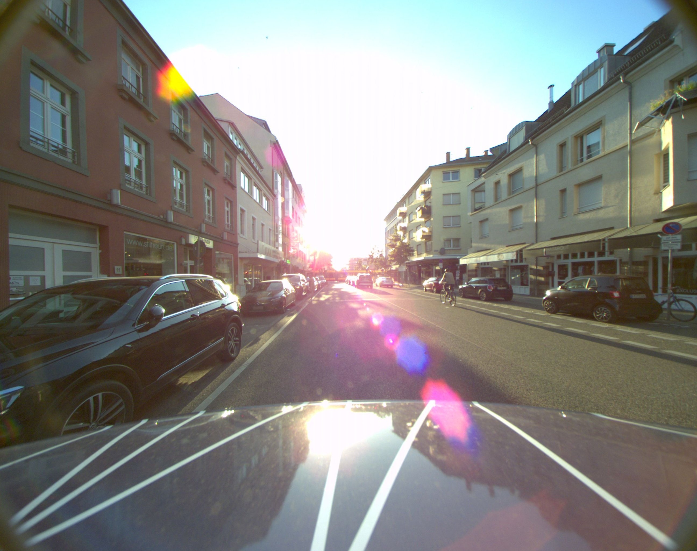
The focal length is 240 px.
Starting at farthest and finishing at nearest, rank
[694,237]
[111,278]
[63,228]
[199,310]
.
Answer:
1. [694,237]
2. [111,278]
3. [63,228]
4. [199,310]

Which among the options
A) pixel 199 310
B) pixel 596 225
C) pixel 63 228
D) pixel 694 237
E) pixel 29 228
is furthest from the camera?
pixel 596 225

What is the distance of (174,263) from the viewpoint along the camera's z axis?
33.0ft

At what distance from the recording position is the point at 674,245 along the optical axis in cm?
792

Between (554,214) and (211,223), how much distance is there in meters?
20.1

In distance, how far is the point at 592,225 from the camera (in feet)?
41.7

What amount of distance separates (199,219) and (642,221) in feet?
65.7

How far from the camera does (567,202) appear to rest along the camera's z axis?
1417 cm

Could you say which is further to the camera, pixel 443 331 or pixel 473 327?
pixel 473 327

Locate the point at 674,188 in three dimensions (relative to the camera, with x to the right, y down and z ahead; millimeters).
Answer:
(11849, -3276, 8936)

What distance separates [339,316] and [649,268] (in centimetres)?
1358

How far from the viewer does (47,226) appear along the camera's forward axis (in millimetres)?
5872

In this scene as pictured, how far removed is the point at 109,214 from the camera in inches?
281

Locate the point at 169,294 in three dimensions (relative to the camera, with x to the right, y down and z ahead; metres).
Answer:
(-2.51, 0.23, 3.41)

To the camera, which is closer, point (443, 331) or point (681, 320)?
point (443, 331)

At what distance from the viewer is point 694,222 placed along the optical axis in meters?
9.01

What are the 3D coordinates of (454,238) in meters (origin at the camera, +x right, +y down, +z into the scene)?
(14.22, -5.41, 33.12)

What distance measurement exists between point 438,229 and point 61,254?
3408 cm

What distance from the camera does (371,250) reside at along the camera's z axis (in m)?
57.1

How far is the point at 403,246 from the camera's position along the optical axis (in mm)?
33947

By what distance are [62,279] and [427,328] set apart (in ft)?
32.3

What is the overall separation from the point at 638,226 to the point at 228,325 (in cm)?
1656

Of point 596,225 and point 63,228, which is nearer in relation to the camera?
point 63,228
